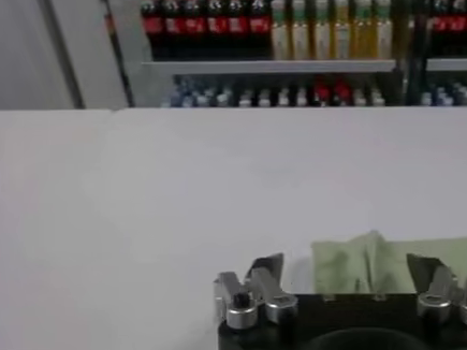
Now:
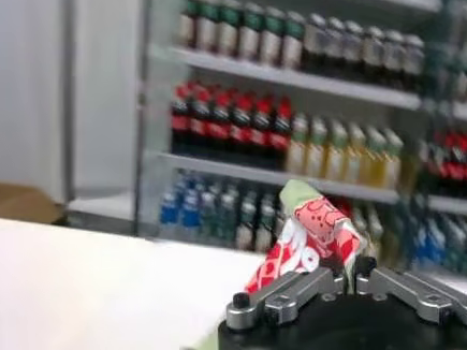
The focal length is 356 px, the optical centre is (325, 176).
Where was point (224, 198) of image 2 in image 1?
[220, 98]
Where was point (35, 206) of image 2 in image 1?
hidden
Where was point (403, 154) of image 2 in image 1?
[393, 14]
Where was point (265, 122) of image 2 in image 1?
[240, 7]
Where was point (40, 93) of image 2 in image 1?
[27, 34]
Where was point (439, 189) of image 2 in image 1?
[439, 48]
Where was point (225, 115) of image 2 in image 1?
[197, 7]
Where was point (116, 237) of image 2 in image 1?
[77, 112]
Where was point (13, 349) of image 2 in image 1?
out of view
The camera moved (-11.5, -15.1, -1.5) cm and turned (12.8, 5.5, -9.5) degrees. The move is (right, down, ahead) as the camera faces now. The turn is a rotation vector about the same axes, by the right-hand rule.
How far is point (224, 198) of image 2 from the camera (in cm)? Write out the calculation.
Same point in image 1: (220, 98)
Lens distortion: small
With the camera's turn undone = (220, 98) rotated by (-12.8, -5.5, 9.5) degrees = (193, 158)
Shift in y = 158 − 198 = -40 px
Pixels from centre = 158 − 176 = -18 px
Depth = (focal length × move down − pixels from centre × move ahead) / shift = (356 × (-15.1) − (-18) × (-1.5)) / (-40) = (-5375.6 − 27) / (-40) = -5402.6 / (-40) = 135.1 cm
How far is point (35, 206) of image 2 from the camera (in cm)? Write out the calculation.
Same point in image 1: hidden, so can't triangulate
Estimated depth ≈ 174.0 cm
